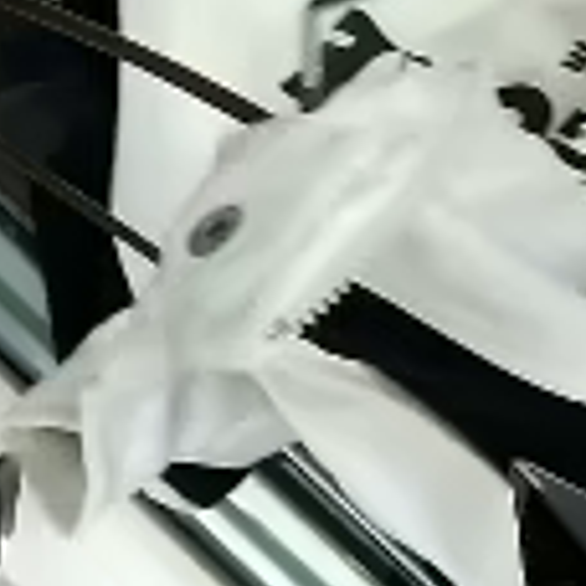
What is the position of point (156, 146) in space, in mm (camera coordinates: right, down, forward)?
(-55, -59, 479)

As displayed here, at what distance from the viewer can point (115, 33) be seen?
0.452 meters

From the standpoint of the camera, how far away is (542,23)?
0.459 m

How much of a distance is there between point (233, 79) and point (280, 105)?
0.85 inches

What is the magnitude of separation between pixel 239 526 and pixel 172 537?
0.096 feet

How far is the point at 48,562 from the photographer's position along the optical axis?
49.8 centimetres

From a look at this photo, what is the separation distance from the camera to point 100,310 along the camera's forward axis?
49.3 cm

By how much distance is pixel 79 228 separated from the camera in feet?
1.624

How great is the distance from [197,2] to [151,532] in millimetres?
219

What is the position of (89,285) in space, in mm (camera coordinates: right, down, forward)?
(-86, -3, 495)

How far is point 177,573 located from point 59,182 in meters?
0.171

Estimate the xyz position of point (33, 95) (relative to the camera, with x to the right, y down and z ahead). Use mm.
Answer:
(-109, -83, 498)

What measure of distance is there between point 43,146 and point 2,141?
0.76 inches

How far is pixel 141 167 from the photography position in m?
0.481

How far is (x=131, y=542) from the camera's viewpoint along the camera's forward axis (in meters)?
0.494

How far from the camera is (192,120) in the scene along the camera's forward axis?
0.474 meters

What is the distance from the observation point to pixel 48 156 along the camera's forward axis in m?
0.496
